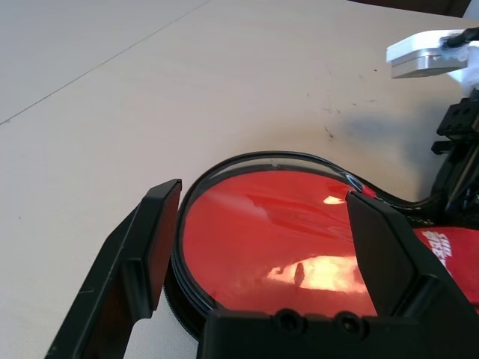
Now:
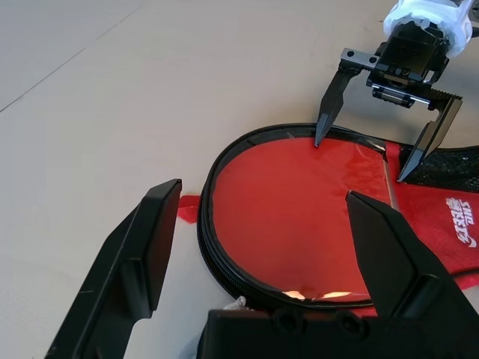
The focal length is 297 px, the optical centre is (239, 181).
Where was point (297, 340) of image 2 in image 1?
on the gripper
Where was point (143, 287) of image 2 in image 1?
on the gripper
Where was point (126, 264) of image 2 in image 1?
on the gripper
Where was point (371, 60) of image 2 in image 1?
moved
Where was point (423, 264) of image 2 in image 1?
on the gripper
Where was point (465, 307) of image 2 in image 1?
on the gripper
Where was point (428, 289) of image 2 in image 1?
on the gripper
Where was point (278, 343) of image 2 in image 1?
on the gripper
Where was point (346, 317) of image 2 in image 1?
on the gripper
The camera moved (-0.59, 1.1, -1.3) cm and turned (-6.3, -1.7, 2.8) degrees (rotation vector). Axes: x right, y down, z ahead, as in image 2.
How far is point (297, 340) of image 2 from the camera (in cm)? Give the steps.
Match in image 1: it moves with the camera, so can't triangulate
Depth ≈ 5.7 cm
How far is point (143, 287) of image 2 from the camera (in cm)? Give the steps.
Match in image 1: it moves with the camera, so can't triangulate
Depth ≈ 8.3 cm
